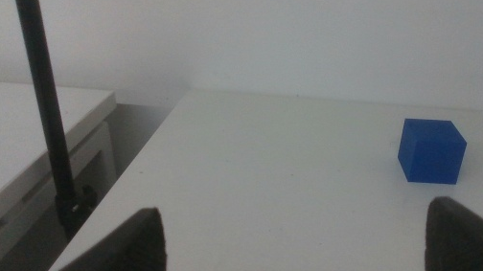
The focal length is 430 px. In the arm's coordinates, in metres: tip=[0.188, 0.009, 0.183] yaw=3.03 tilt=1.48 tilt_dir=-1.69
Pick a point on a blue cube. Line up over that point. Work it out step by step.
Blue cube: at (431, 151)
Where the gripper would land: below the picture
Error right in the picture ≈ 0.156 m
Error up in the picture ≈ 0.293 m
Picture right, in the arm's axes = (cos(yaw), sin(yaw)) = (cos(3.03), sin(3.03)) = (-0.994, 0.111)
Picture up, in the arm's axes = (-sin(yaw), cos(yaw)) = (-0.111, -0.994)
Move = error right · picture right + error up · picture up = 0.156 · (-0.994, 0.111) + 0.293 · (-0.111, -0.994) = (-0.188, -0.274) m
New position = tip + move = (0.188, 0.009) + (-0.188, -0.274) = (0.000, -0.265) m
Distance to move = √((-0.188)² + (-0.274)²) = 0.332 m
Lined up already (within 0.02 m)? 0.332 ≥ 0.02, so no
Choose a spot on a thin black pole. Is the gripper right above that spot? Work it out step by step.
Thin black pole: at (45, 95)
Where the gripper would land: below the picture
Error right in the picture ≈ -0.239 m
Error up in the picture ≈ 0.317 m
Picture right, in the arm's axes = (cos(yaw), sin(yaw)) = (cos(3.03), sin(3.03)) = (-0.994, 0.111)
Picture up, in the arm's axes = (-sin(yaw), cos(yaw)) = (-0.111, -0.994)
Move = error right · picture right + error up · picture up = -0.239 · (-0.994, 0.111) + 0.317 · (-0.111, -0.994) = (0.202, -0.342) m
New position = tip + move = (0.188, 0.009) + (0.202, -0.342) = (0.390, -0.333) m
Distance to move = √(0.202² + (-0.342)²) = 0.397 m
Lined up (within 0.02 m)? 0.397 ≥ 0.02, so no
